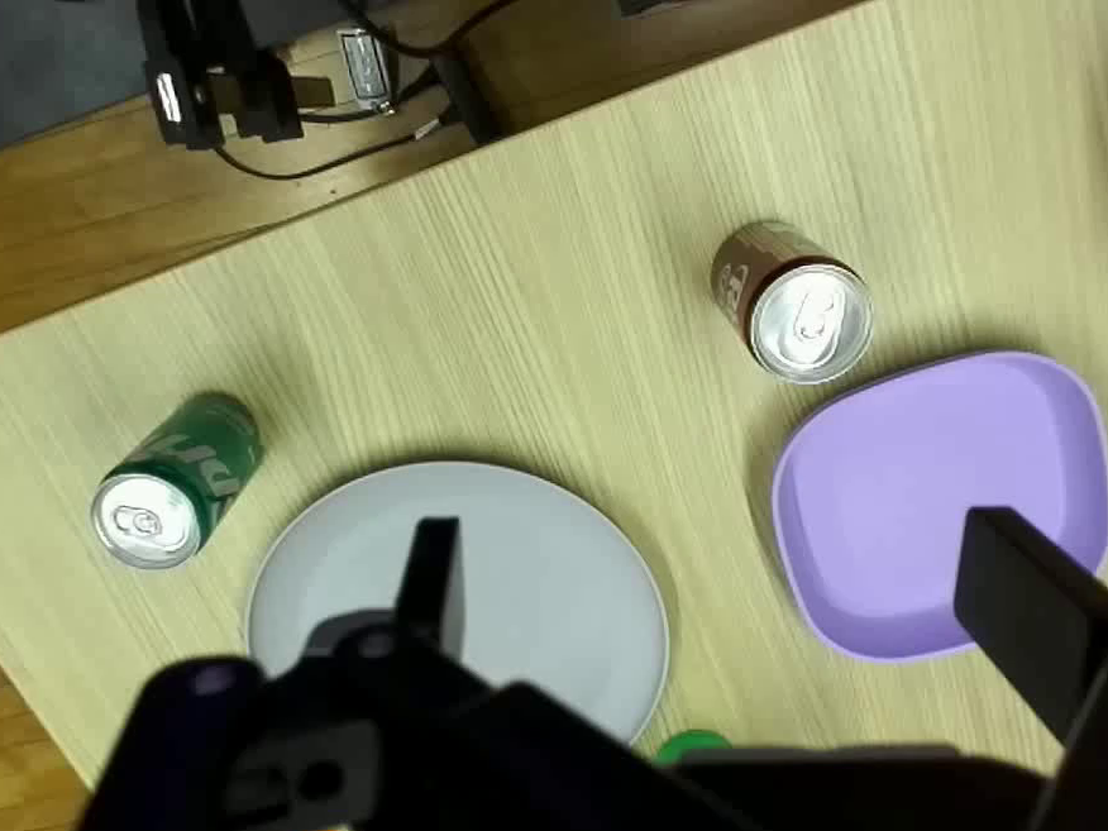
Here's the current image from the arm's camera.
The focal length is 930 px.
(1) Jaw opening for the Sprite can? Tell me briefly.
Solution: For the Sprite can, the width is 2.1 inches.
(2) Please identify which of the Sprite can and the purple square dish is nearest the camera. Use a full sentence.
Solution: The nearer to the camera, of the Sprite can and the purple square dish, is the Sprite can.
